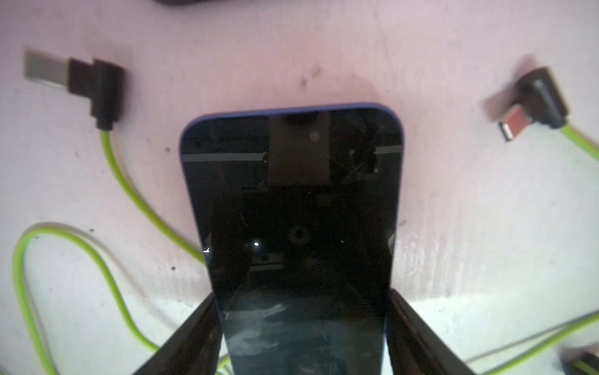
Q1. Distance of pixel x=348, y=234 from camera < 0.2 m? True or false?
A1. true

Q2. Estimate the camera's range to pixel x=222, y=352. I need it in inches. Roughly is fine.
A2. Around 4 in.

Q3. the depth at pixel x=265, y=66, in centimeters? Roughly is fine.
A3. 7 cm or so.

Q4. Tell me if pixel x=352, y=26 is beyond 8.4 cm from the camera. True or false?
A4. false

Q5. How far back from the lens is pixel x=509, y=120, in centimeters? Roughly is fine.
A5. Its depth is about 7 cm.

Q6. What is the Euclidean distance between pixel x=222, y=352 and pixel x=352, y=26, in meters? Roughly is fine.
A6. Roughly 0.14 m.

